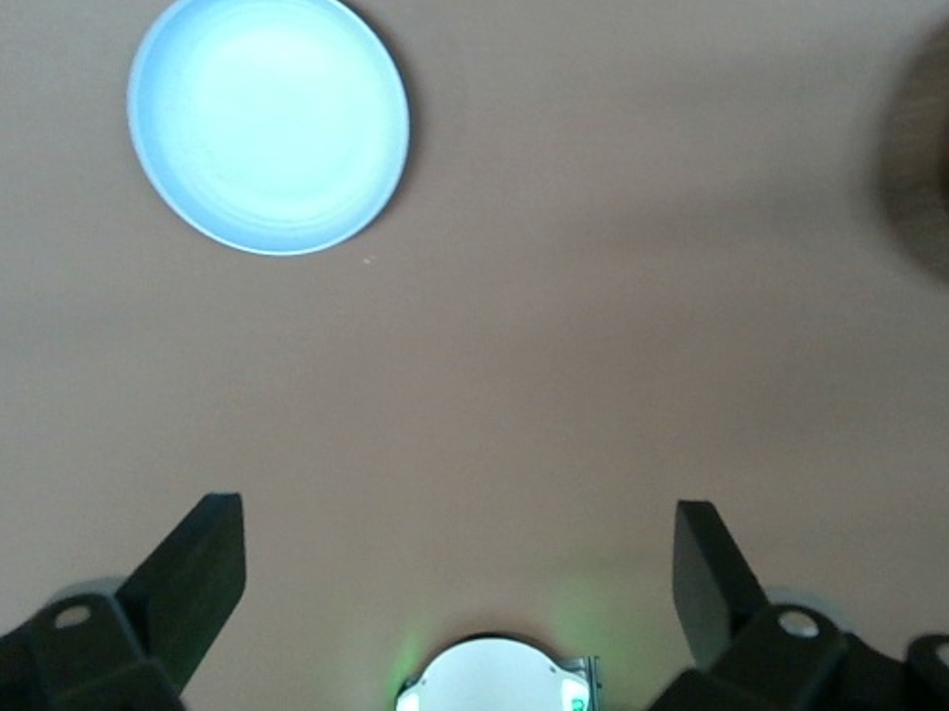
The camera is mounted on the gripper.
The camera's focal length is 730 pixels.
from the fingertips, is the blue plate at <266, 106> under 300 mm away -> no
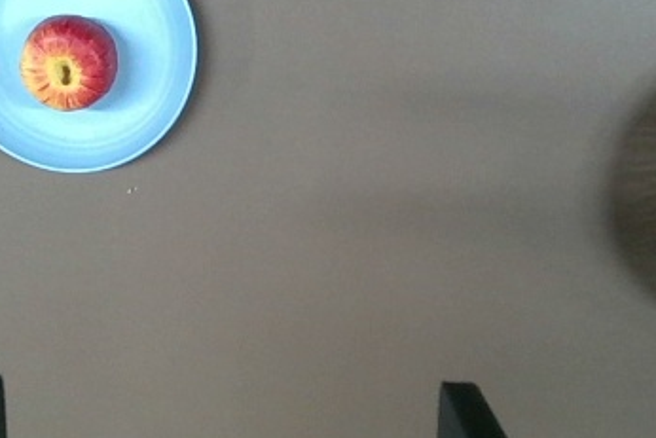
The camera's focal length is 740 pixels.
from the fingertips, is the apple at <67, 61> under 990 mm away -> yes
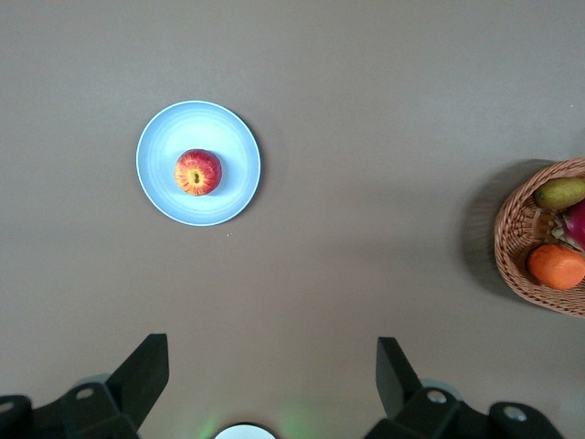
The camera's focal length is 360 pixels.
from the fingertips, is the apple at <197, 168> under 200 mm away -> no
